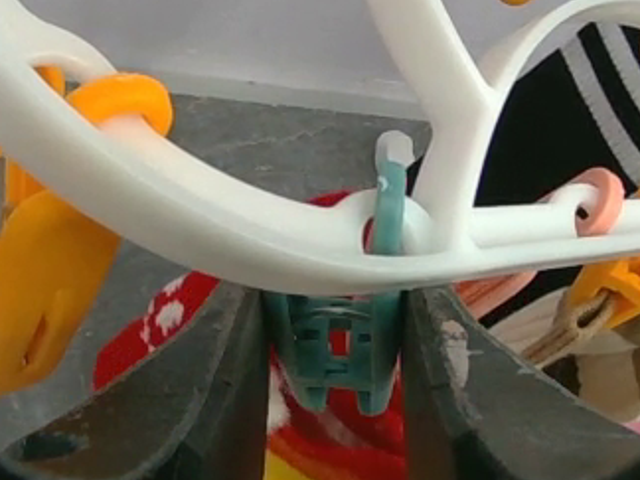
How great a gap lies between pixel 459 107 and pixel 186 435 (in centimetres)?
6.2

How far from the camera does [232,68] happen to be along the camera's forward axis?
2.301ft

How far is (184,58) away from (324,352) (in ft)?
1.902

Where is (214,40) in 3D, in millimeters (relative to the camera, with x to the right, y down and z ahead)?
(-83, -158, 668)

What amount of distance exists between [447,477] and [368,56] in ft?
2.219

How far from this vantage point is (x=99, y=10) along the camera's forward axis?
0.615 metres

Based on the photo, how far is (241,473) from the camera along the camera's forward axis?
9.9 cm

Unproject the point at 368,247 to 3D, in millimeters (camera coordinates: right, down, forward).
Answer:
(6, 1, 110)

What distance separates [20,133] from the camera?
0.294 feet

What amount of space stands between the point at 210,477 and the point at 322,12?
0.623 m

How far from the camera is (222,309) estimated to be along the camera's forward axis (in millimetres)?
118

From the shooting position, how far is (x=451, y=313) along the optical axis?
0.377 feet

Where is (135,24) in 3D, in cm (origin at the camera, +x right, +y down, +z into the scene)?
(-13.8, -16.2, 63.4)

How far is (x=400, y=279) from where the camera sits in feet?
0.368

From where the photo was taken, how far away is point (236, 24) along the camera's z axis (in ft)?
2.158

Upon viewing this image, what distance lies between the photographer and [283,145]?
2.296ft
